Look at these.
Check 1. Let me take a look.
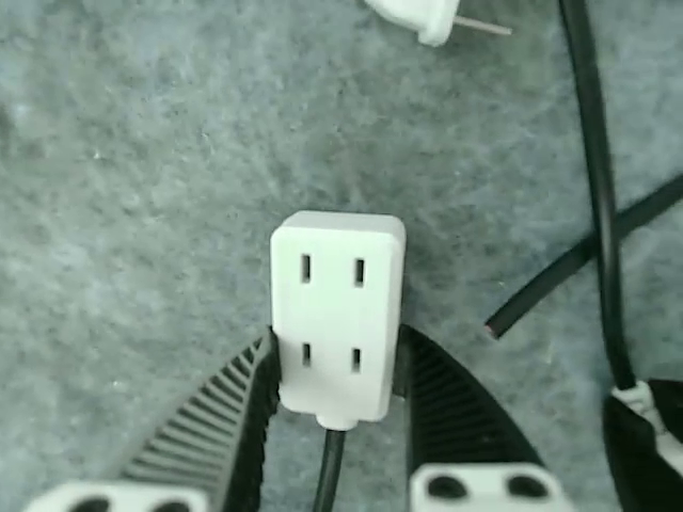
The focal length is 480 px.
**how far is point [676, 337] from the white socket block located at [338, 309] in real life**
roughly 105 millimetres

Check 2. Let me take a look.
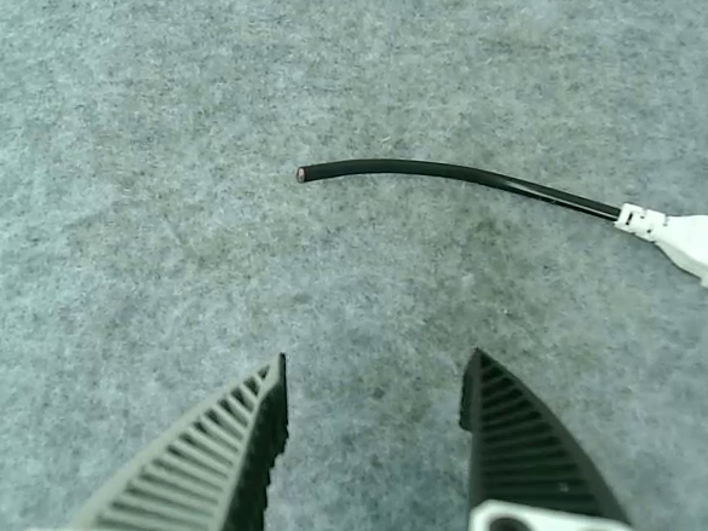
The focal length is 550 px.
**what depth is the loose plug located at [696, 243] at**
roughly 190 millimetres

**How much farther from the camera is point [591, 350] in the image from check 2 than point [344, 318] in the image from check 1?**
73 millimetres

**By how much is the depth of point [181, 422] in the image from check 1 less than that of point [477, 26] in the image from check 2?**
158 millimetres

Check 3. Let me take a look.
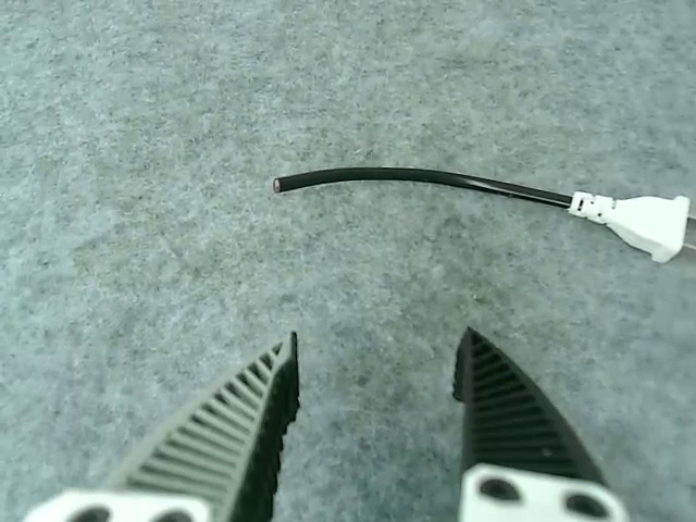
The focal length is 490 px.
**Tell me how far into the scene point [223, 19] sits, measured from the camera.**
roughly 260 millimetres

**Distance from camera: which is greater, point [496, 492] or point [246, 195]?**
point [246, 195]

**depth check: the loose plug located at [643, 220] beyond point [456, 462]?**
yes

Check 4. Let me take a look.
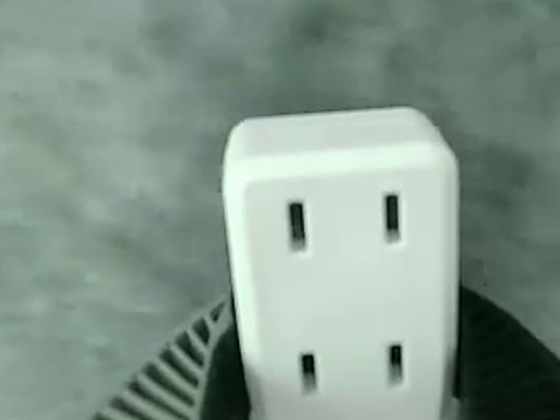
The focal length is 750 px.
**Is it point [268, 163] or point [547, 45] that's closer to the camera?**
point [268, 163]

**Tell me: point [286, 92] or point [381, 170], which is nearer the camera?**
point [381, 170]

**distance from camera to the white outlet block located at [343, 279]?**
roughly 96 millimetres

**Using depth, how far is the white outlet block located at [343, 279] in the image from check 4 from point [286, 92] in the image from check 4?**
roughly 32 millimetres

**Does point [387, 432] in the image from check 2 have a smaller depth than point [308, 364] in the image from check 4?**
no

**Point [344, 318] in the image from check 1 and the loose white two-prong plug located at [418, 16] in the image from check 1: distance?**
roughly 68 millimetres

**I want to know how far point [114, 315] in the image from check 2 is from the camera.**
roughly 187 millimetres

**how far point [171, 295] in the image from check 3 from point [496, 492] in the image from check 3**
roughly 145 millimetres

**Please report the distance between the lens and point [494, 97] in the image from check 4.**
roughly 114 millimetres

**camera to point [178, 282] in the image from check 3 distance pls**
roughly 191 millimetres

